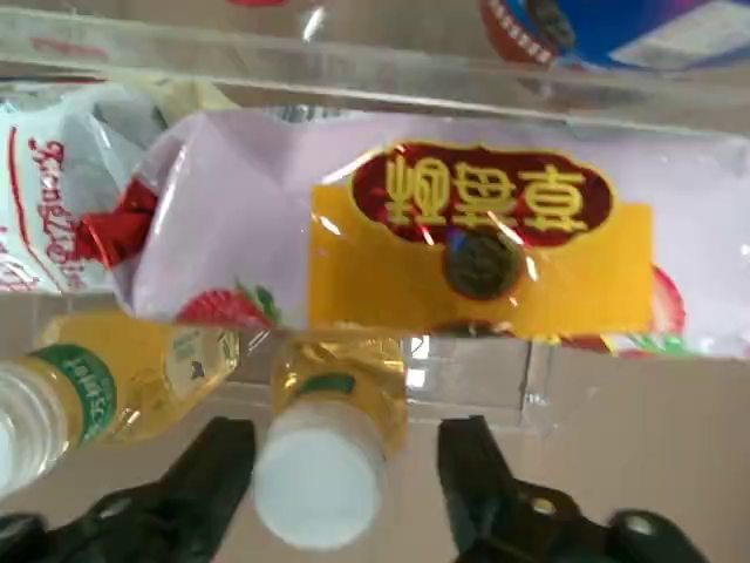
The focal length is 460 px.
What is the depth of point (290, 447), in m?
0.12
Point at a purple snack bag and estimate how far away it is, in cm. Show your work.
Pixel: (482, 235)
Endpoints: (411, 332), (426, 117)
Apparent size = sqrt((426 - 411)^2 + (332 - 117)^2) = 216 px
Physical size: about 5.3 cm
Distance from the camera = focal length * physical size / apparent size = 460 * 5.3 / 216 = 11.3 cm
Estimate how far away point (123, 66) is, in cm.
12.6
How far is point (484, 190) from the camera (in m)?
0.11
